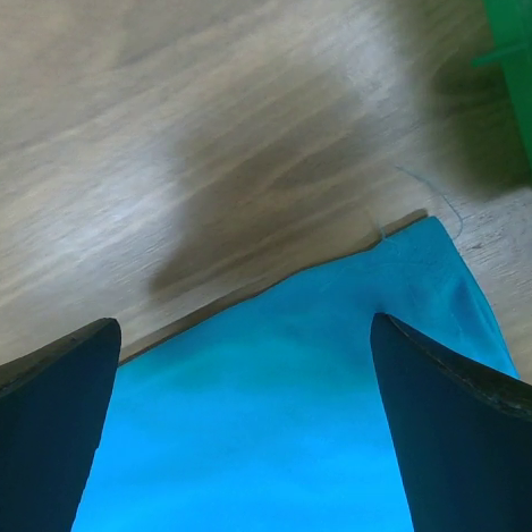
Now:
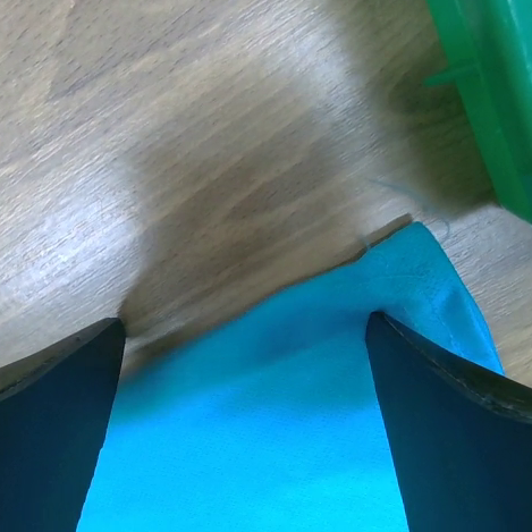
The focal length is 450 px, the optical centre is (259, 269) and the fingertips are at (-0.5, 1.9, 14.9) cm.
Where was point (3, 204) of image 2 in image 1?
[66, 164]
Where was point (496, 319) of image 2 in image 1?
[525, 300]
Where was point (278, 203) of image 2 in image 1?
[321, 175]
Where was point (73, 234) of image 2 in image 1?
[127, 195]
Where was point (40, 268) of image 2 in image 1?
[95, 226]
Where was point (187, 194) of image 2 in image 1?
[235, 163]
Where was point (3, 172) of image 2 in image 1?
[69, 135]
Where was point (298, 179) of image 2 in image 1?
[342, 153]
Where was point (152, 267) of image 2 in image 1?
[198, 230]
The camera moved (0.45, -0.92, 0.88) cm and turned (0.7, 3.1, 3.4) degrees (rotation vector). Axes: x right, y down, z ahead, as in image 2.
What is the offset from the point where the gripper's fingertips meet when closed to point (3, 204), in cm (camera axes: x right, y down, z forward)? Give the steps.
In image 1: (66, 164)
Lens distortion: small
Without the rotation = (66, 164) rotated by (-0.7, -3.1, -3.4) degrees = (31, 180)
Disparity in x = 31 - 3 = 28 px
Pixels from centre = 31 - 259 = -228 px
Depth = (focal length * move right - pixels from centre * move ahead) / disparity = (450 * 0.45 - (-228) * 0.88) / 28 = (202.5 - (-200.64)) / 28 = 403.14 / 28 = 14.4 cm
Right of the camera = (x - centre x) * depth / focal length = (3 - 259) * 14.4 / 450 = -8.2 cm
Down from the camera = (y - centre y) * depth / focal length = (204 - 269) * 14.4 / 450 = -2.1 cm
Offset = (right, down, depth) - fingertips = (-8.2, -2.1, 14.4) - (-0.5, 1.9, 14.9) = (-7.7, -4.0, -0.5) cm
If I closed now, would that point be between the fingertips? no
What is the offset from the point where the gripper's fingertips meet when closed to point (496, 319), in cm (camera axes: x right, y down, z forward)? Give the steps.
In image 1: (525, 300)
Lens distortion: small
Without the rotation = (525, 300) rotated by (-0.7, -3.1, -3.4) degrees = (495, 290)
Disparity in y = 290 - 319 = -29 px
Pixels from centre = 290 - 269 = 21 px
Depth = (focal length * move down - pixels from centre * move ahead) / disparity = (450 * (-0.92) - 21 * 0.88) / (-29) = (-414 - 18.48) / (-29) = -432.48 / (-29) = 14.9 cm
Right of the camera = (x - centre x) * depth / focal length = (496 - 259) * 14.9 / 450 = 7.8 cm
Down from the camera = (y - centre y) * depth / focal length = (319 - 269) * 14.9 / 450 = 1.7 cm
Offset = (right, down, depth) - fingertips = (7.8, 1.7, 14.9) - (-0.5, 1.9, 14.9) = (8.3, -0.2, 0.0) cm
If I closed now, would that point be between the fingertips? no
